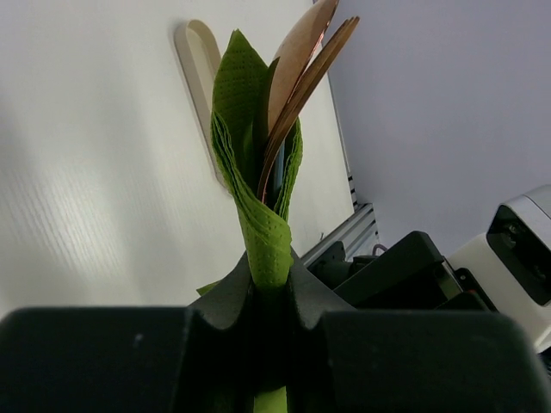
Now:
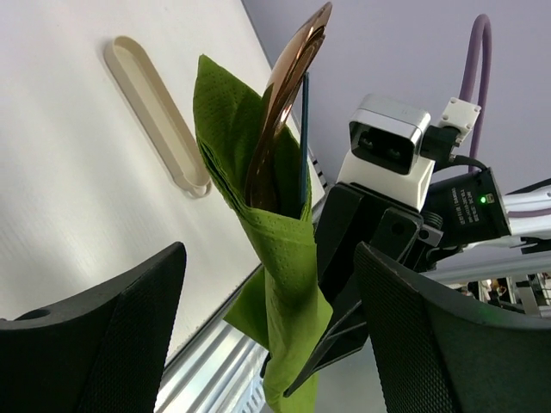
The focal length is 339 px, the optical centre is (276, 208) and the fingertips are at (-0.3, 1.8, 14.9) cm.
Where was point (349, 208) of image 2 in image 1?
[410, 269]
